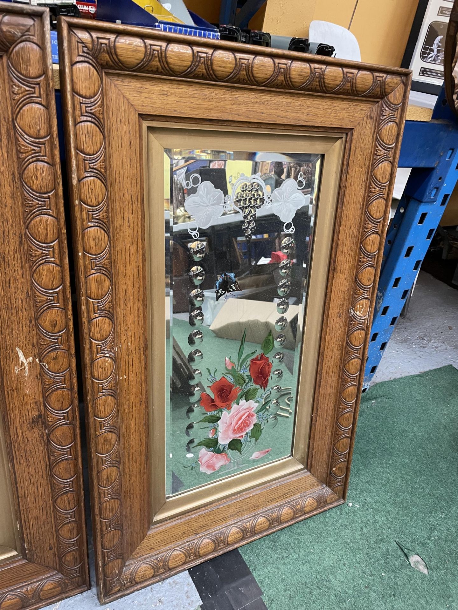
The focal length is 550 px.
estimated depth of the gold inner frame seen at x=158, y=301 = 110 centimeters
the gold inner frame seen at x=158, y=301 est. width = 38 centimeters
the bevelled mirror glass_width = 37 centimeters
max dimension of the bevelled mirror glass = 79 centimeters
